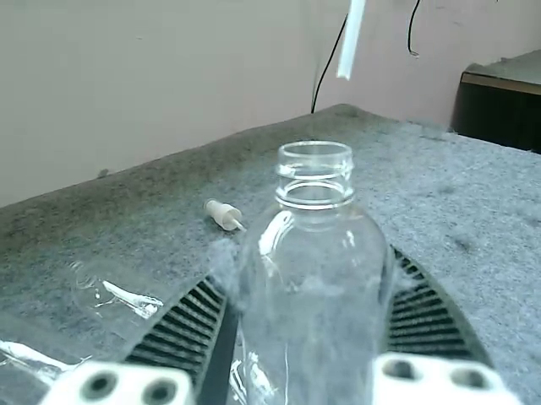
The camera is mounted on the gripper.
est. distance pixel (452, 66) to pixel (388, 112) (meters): 0.314
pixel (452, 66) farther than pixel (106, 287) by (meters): 0.765
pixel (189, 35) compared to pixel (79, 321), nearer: pixel (79, 321)
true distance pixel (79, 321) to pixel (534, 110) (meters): 1.451
